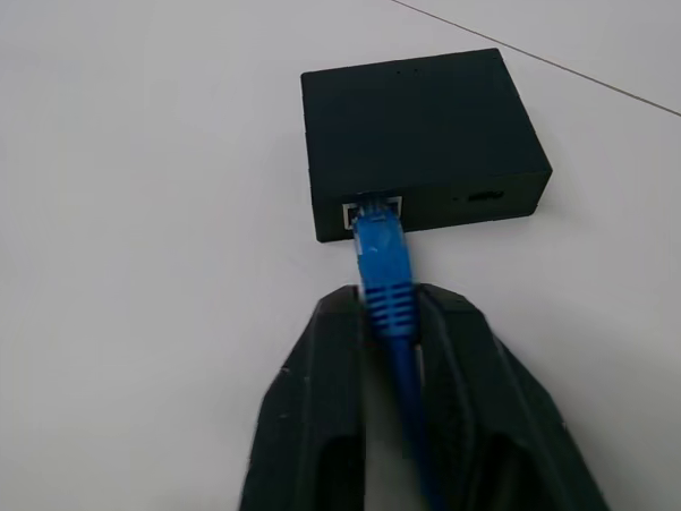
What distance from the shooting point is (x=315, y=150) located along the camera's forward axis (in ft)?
0.354

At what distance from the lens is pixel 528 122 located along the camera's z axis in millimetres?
107

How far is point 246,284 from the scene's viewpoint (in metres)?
0.111

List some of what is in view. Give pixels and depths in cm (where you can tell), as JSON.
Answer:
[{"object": "blue Ethernet cable", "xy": [388, 277]}, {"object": "small black box", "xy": [423, 129], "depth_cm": 10.8}]

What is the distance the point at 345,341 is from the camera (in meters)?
0.071

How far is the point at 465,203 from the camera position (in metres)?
0.107

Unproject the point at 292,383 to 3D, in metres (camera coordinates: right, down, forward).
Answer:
(-0.007, 0.019, 0.067)

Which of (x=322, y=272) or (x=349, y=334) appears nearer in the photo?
(x=349, y=334)

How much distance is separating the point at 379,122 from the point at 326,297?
0.161 feet

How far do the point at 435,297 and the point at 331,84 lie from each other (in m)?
0.067

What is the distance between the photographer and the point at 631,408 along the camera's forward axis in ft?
0.297

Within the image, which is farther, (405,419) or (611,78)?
(611,78)

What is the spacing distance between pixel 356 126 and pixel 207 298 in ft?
0.183

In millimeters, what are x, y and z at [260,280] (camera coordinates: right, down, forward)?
(-20, 6, 111)

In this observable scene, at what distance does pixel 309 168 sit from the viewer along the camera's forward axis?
106 millimetres

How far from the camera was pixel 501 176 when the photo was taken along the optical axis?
10.0cm

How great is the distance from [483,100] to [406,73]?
0.022 m
